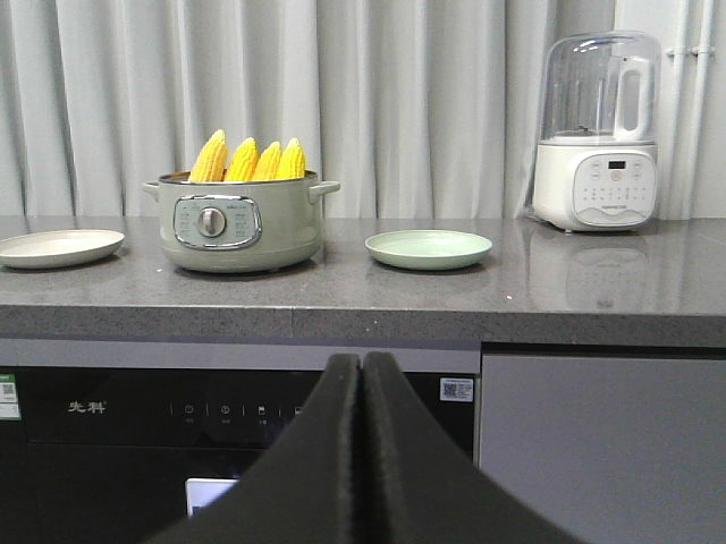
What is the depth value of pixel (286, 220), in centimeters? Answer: 78.1 centimeters
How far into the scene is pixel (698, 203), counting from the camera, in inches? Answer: 48.2 inches
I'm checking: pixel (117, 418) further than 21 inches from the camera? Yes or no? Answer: yes
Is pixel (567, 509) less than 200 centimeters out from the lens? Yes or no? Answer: yes
